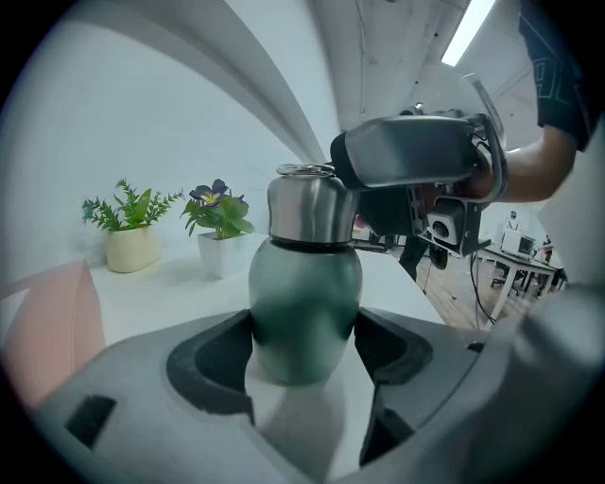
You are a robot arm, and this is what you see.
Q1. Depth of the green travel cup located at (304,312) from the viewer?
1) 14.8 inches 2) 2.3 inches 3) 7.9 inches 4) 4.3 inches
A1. 2

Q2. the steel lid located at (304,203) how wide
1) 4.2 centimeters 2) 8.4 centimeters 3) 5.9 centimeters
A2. 1

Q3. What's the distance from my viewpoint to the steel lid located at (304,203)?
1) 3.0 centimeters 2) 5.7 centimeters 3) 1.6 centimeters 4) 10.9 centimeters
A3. 2

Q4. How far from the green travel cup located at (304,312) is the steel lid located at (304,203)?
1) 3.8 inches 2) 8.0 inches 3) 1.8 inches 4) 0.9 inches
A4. 3

